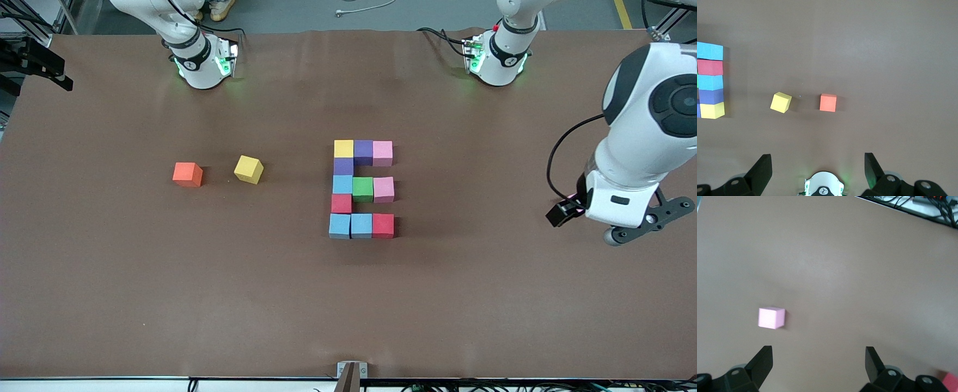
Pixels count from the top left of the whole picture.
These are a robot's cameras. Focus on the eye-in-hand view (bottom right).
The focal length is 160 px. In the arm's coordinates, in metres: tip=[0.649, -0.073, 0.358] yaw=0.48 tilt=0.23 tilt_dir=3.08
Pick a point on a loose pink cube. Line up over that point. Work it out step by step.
Loose pink cube: pixel (771, 317)
Spot straight below the gripper: (847, 317)
Error right in the image: about -0.242 m
Error up in the image: about 0.004 m
Image right, in the arm's axes = (cos(yaw), sin(yaw)) = (cos(0.48), sin(0.48)) = (0.887, 0.462)
Image up, in the arm's axes = (-sin(yaw), cos(yaw)) = (-0.462, 0.887)
Move = error right * image right + error up * image up = -0.242 * (0.887, 0.462) + 0.004 * (-0.462, 0.887) = (-0.217, -0.108) m
New position = tip + move = (0.649, -0.073) + (-0.217, -0.108) = (0.432, -0.181) m
Distance to move = sqrt((-0.217)^2 + (-0.108)^2) = 0.242 m
Lined up before moving (within 0.02 m)? 0.242 >= 0.02, so no
